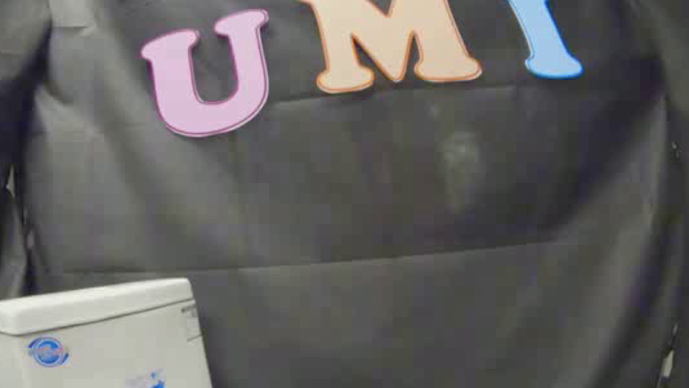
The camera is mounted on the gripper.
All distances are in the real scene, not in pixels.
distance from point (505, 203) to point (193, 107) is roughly 68.0cm
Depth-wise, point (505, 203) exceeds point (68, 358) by 40.3cm.
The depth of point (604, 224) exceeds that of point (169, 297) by 18.5cm.
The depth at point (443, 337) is 78.1cm.
